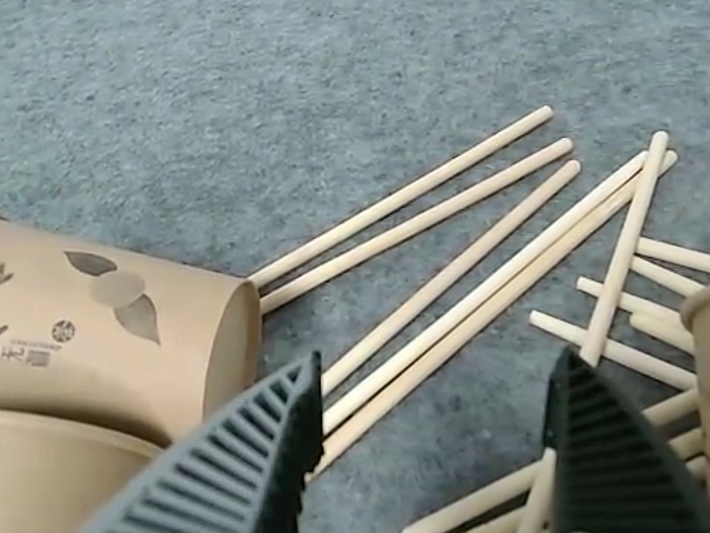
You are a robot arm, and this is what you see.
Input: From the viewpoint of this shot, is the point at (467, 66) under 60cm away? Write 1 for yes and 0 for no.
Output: 1
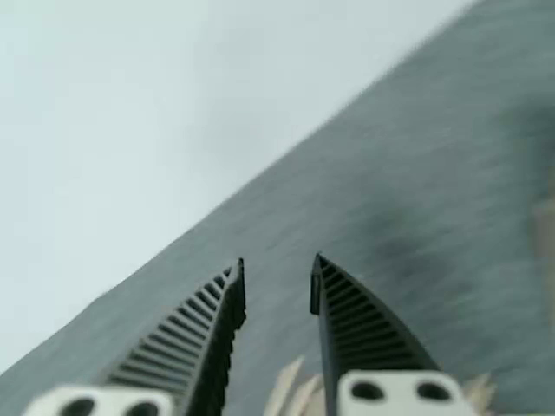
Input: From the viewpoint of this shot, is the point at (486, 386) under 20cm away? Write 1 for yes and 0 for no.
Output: 0
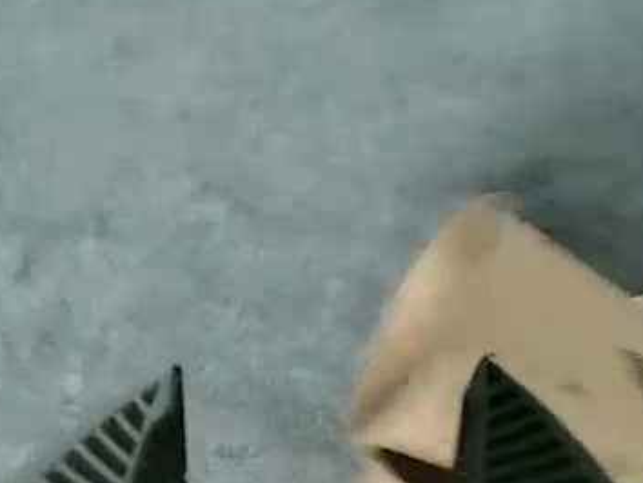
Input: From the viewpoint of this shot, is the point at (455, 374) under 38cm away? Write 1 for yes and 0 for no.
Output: 1
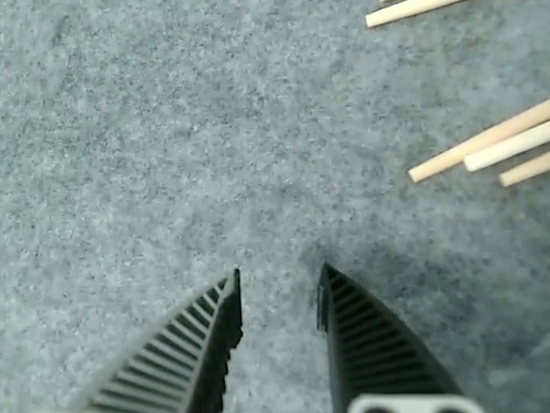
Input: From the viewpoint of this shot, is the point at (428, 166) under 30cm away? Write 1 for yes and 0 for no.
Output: 1
